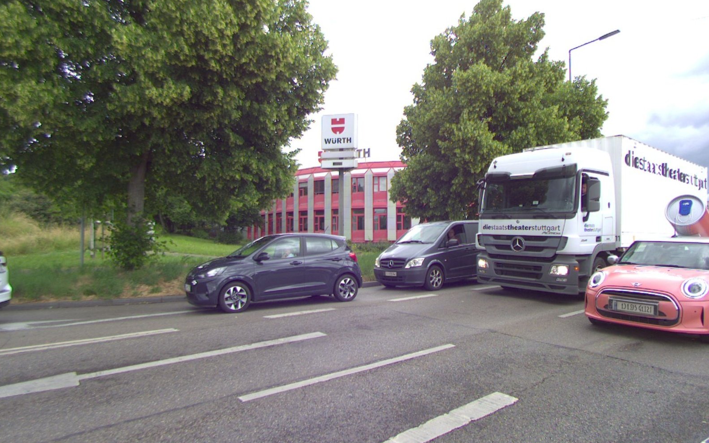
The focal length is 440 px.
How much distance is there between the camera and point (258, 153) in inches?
483

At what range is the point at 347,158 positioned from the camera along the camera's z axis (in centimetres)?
2688

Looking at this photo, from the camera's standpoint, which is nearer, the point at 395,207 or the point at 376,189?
the point at 395,207

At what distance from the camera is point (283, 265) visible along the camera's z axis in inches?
347

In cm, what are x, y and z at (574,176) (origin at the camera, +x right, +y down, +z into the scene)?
(546, -108, 1093)

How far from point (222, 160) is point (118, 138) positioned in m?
2.95

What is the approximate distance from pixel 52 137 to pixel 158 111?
3.55 metres

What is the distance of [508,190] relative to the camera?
1146 cm

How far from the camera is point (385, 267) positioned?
11872mm

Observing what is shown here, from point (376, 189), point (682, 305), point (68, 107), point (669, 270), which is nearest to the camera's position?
point (682, 305)

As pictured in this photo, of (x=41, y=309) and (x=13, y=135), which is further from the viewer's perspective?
(x=13, y=135)

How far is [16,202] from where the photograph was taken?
33.2 m

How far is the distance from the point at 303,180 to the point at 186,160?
33.3 metres

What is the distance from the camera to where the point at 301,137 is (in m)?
13.2

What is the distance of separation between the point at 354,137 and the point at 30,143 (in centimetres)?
1829

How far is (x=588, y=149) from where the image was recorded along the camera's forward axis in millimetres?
9422

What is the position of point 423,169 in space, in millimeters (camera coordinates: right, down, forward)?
(3022, -2190, 19193)

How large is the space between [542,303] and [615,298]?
2595 mm

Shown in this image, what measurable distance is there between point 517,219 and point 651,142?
182 inches

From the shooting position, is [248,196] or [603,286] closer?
[603,286]

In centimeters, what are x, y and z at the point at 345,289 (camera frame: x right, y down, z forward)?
(-20, 140, 952)

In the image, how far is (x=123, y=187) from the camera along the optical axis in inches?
490

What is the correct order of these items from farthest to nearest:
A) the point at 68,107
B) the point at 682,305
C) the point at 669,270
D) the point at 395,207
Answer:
the point at 395,207 → the point at 68,107 → the point at 669,270 → the point at 682,305
